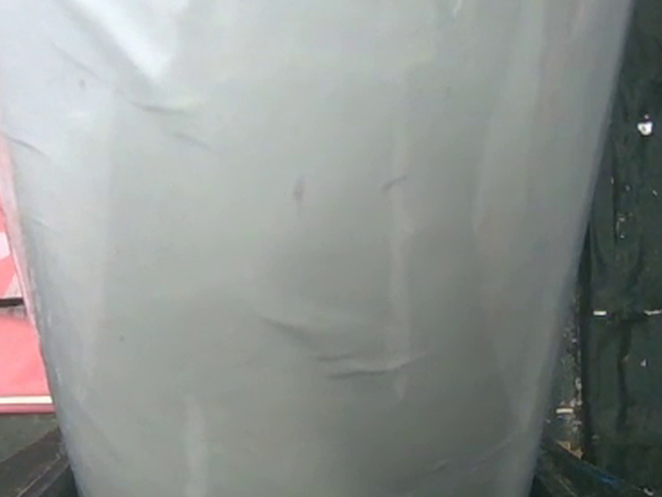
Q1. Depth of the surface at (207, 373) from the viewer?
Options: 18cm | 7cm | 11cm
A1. 7cm

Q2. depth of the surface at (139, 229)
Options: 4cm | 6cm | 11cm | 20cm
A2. 6cm

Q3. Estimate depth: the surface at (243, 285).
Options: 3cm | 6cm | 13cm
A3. 6cm

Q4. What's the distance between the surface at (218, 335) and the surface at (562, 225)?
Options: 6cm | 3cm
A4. 3cm

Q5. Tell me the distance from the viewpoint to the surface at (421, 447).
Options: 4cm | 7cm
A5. 7cm

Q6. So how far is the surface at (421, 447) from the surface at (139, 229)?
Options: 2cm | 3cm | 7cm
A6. 3cm

